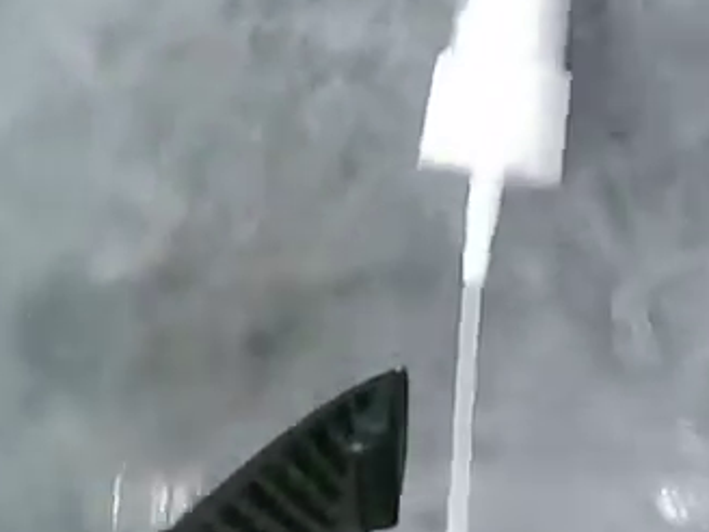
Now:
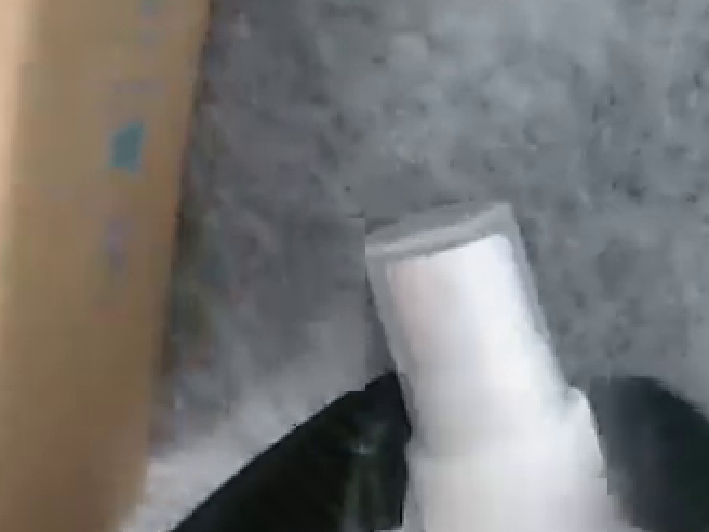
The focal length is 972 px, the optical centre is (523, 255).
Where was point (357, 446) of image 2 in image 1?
on the gripper
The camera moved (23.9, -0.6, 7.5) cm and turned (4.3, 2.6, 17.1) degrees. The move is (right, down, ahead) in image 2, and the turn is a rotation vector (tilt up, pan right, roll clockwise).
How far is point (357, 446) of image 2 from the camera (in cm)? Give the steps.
Match in image 1: it moves with the camera, so can't triangulate
Depth ≈ 11.5 cm
